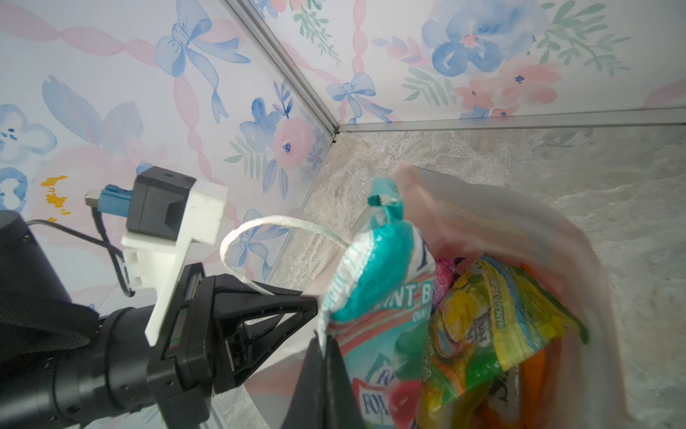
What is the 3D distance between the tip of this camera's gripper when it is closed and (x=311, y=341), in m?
0.01

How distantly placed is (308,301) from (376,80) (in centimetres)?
48.6

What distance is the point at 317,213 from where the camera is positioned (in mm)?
608

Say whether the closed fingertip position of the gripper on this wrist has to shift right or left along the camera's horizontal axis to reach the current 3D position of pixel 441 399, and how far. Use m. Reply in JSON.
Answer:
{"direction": "right", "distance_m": 0.081}

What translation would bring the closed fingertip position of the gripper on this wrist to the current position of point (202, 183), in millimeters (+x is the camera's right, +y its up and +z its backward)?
(-73, 68, -51)

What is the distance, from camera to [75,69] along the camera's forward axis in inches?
14.27

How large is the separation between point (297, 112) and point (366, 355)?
655 millimetres

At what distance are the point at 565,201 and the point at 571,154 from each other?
0.234 feet

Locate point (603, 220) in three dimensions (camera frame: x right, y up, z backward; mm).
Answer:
(351, -6, -303)

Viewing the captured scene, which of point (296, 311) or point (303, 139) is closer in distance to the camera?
point (296, 311)

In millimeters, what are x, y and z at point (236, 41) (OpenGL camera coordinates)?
(-191, 351, -520)

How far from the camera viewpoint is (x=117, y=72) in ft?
1.30

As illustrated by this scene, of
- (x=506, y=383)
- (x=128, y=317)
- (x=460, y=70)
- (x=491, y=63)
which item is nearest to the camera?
(x=128, y=317)

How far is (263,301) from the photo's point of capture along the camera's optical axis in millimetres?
177

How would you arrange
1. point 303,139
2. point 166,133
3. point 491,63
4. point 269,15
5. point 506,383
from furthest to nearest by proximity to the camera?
1. point 303,139
2. point 269,15
3. point 166,133
4. point 491,63
5. point 506,383

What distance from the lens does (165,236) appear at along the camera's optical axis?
5.32 inches

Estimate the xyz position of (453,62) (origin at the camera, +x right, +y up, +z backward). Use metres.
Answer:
(0.220, 0.243, -0.409)

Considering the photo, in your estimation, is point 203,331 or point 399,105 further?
point 399,105

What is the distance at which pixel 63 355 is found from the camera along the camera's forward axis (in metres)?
0.14

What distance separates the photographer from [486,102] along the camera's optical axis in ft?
1.44

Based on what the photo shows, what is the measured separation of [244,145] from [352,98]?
28.7 cm

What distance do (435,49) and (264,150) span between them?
41.5cm

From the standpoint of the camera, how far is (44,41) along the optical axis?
0.34 meters

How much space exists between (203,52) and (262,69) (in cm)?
12.9

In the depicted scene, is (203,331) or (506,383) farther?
(506,383)

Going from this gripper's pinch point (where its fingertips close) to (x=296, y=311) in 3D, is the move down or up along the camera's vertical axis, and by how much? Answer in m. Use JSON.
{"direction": "down", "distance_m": 0.020}

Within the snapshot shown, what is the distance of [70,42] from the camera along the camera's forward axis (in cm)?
35.5
